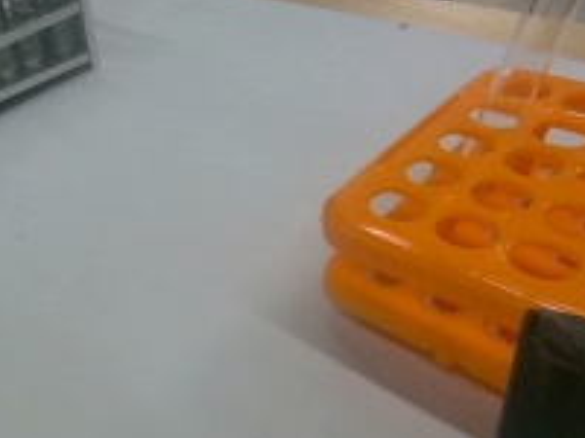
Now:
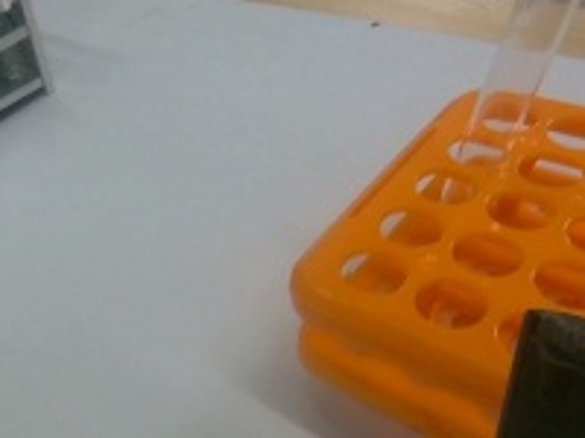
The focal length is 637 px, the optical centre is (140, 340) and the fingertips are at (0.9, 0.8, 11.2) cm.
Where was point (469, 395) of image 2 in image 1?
[482, 316]
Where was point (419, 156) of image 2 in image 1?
[443, 117]
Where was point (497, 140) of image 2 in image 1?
[513, 108]
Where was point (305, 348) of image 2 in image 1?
[330, 278]
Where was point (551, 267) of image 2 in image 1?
[559, 206]
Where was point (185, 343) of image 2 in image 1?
[217, 277]
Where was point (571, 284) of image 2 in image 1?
[576, 221]
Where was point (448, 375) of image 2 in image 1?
[465, 292]
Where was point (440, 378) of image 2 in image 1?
[456, 297]
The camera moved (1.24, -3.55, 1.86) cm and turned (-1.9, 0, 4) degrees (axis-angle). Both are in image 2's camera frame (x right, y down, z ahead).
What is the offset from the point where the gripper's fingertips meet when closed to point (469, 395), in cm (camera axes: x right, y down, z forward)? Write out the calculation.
In image 1: (482, 316)
Lens distortion: small
With the camera's turn undone = (482, 316) rotated by (1.9, 0, -4) degrees = (480, 271)
Parallax in y = 271 − 395 = -124 px
Pixels from centre = 271 − 340 = -69 px
Depth = (focal length × move down − pixels from centre × move ahead) ÷ parallax = (637 × (-3.55) − (-69) × 1.86) ÷ (-124) = (-2261.35 − (-128.34)) ÷ (-124) = -2133.01 ÷ (-124) = 17.2 cm
Right of the camera = (x − centre x) × depth ÷ focal length = (469 − 140) × 17.2 ÷ 637 = 8.9 cm
Down from the camera = (y − centre y) × depth ÷ focal length = (395 − 340) × 17.2 ÷ 637 = 1.5 cm
Offset = (right, down, depth) − fingertips = (8.9, 1.5, 17.2) − (0.9, 0.8, 11.2) = (8.0, 0.7, 6.0) cm
Would closing now pinch that exact spot? no
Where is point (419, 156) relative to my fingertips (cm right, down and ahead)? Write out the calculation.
In image 1: (443, 117)
Lens distortion: small
With the camera's turn undone = (443, 117) rotated by (1.9, 0, -4) degrees = (430, 72)
Parallax in y = 72 − 156 = -84 px
Pixels from centre = 72 − 340 = -268 px
Depth = (focal length × move down − pixels from centre × move ahead) ÷ parallax = (637 × (-3.55) − (-268) × 1.86) ÷ (-84) = (-2261.35 − (-498.48)) ÷ (-84) = -1762.87 ÷ (-84) = 21.0 cm
Right of the camera = (x − centre x) × depth ÷ focal length = (419 − 140) × 21.0 ÷ 637 = 9.2 cm
Down from the camera = (y − centre y) × depth ÷ focal length = (156 − 340) × 21.0 ÷ 637 = -6.1 cm
Offset = (right, down, depth) − fingertips = (9.2, -6.1, 21.0) − (0.9, 0.8, 11.2) = (8.3, -6.9, 9.8) cm
Would closing now pinch that exact spot? no
